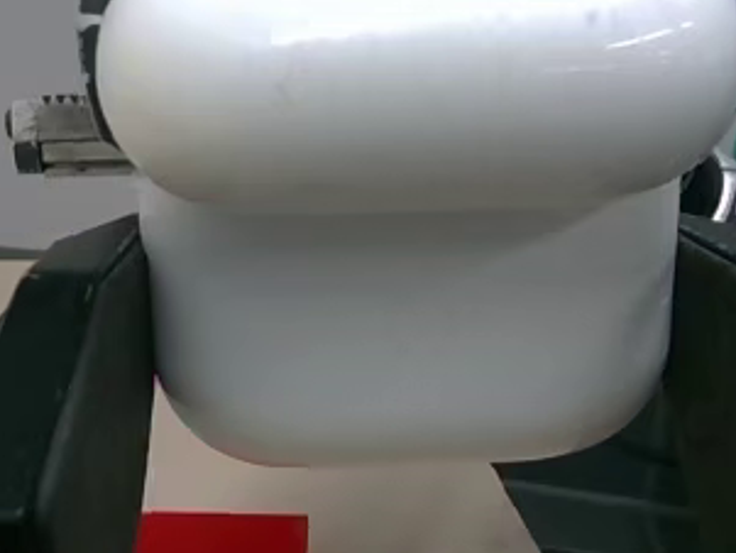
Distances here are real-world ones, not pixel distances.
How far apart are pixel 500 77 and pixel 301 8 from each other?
15 millimetres

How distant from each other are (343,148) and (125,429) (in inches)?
1.30

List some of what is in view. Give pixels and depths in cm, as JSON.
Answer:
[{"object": "open white case", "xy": [412, 209], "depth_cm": 7.8}]

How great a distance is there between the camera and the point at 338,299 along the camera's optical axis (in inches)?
3.43

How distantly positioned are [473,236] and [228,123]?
25 millimetres

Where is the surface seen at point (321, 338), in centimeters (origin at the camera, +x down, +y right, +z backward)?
(0.6, -0.4, -8.9)

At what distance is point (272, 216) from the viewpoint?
0.083 meters

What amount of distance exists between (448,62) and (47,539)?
0.139 feet

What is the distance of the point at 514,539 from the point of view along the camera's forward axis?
0.360m

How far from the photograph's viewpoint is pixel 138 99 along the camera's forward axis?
0.073 meters

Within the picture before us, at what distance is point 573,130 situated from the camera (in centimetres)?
7.1

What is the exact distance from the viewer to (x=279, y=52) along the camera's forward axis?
6.9 cm

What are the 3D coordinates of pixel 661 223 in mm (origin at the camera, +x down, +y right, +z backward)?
(-5, 26, -86)

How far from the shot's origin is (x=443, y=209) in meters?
0.079

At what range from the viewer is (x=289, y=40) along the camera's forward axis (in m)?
0.069
